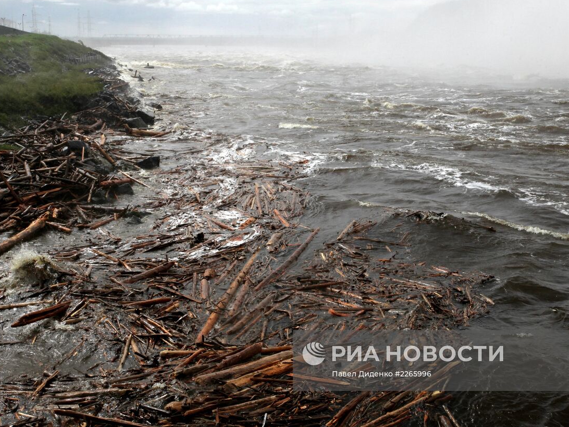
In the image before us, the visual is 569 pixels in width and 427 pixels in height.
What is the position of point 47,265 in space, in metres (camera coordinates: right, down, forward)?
(-4.06, 0.89, 7.62)

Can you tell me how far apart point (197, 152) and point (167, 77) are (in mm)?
31279

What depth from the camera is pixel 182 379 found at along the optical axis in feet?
16.7

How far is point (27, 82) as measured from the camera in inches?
855

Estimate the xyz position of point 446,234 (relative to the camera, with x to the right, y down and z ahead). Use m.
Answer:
(3.29, 0.43, 8.90)

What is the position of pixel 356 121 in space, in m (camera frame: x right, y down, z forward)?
(3.62, -4.63, 21.86)

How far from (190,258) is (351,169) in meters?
7.17

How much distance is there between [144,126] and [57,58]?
25.6 m

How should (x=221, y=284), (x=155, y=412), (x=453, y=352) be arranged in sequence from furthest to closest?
(x=221, y=284) → (x=453, y=352) → (x=155, y=412)

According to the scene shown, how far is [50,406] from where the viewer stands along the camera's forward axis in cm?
480

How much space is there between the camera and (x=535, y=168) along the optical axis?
13540 mm

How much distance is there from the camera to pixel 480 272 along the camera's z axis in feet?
24.6

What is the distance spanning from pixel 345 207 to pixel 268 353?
19.2ft

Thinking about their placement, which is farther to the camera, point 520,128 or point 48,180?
point 520,128

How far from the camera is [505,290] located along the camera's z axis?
692 centimetres

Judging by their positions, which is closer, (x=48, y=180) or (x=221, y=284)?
(x=221, y=284)

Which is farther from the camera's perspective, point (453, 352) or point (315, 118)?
point (315, 118)

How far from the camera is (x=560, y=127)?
18.9 m

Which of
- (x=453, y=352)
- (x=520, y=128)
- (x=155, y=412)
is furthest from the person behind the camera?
(x=520, y=128)

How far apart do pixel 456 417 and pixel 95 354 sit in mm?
4371

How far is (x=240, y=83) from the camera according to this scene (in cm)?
3976

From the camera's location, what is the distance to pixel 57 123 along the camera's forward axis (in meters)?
17.7

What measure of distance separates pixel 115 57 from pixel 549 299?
74630 mm
